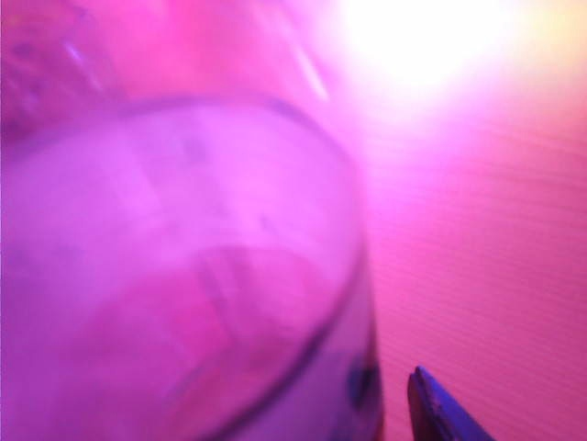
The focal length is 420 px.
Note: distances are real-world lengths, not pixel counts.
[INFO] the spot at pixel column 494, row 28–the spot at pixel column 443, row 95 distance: 4.2 in
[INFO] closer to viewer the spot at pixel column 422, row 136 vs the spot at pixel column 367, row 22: The spot at pixel column 422, row 136
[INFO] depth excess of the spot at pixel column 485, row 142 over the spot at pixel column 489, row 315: 2.9 in
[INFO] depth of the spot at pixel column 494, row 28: 13.5 in
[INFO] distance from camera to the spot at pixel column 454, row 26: 14.1 in
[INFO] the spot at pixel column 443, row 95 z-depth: 11.5 in
